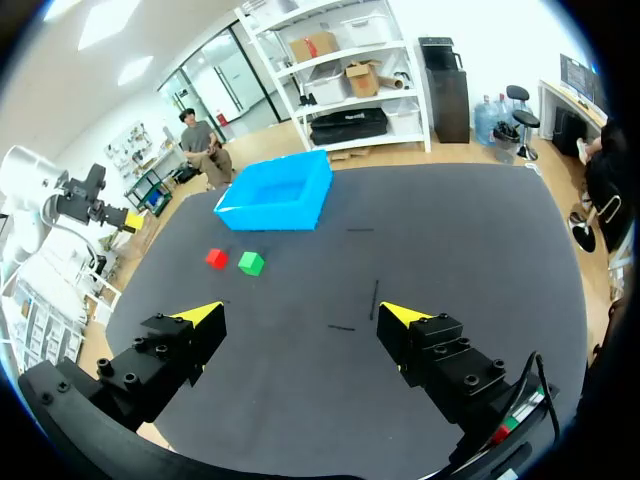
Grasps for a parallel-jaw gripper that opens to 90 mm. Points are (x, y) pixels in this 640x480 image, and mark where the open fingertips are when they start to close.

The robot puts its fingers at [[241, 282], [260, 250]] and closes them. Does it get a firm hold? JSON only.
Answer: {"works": true}

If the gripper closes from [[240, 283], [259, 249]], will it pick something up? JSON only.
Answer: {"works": true}

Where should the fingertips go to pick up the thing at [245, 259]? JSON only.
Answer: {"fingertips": [[243, 278], [264, 254]]}

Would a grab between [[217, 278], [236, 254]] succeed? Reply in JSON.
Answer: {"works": false, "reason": "misses"}

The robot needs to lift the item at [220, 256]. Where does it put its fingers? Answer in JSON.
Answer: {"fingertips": [[209, 272], [226, 249]]}

